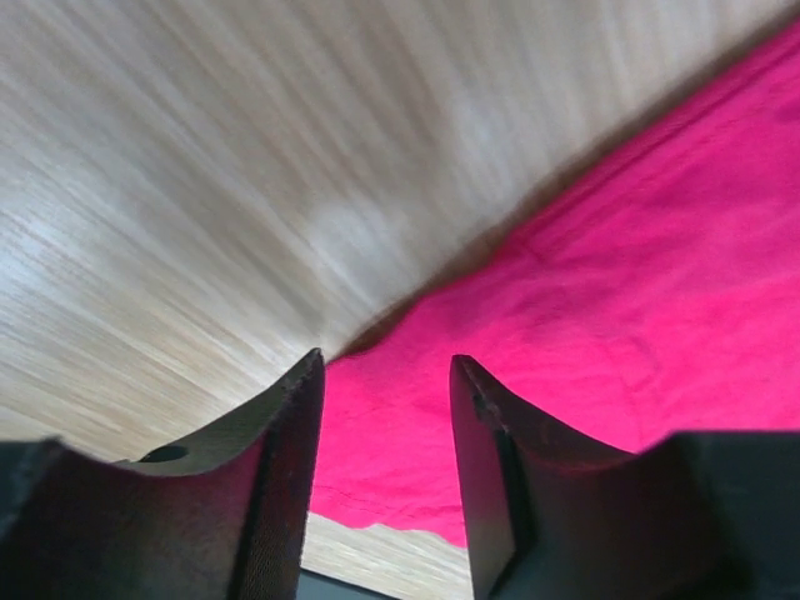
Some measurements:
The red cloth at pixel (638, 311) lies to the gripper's right.
